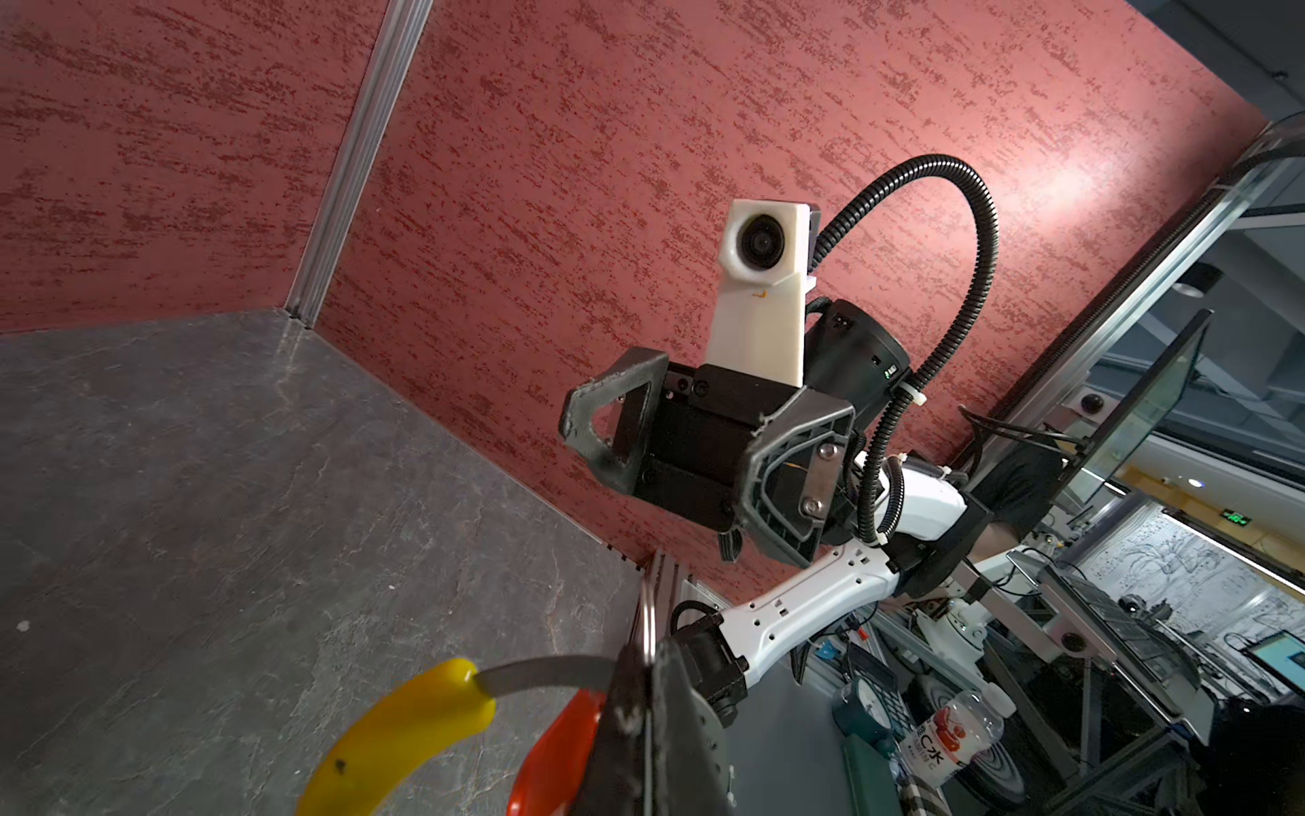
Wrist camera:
1. If the photo is rotated 90 degrees clockwise, which ends up farther right: the monitor located at column 1153, row 398 or the bottle located at column 962, row 729?
[A] the monitor [B] the bottle
A
2. Looking at this photo's reflection in a mirror, which side of the picture is the bottle located at column 962, row 729 on, left or right?
[A] left [B] right
A
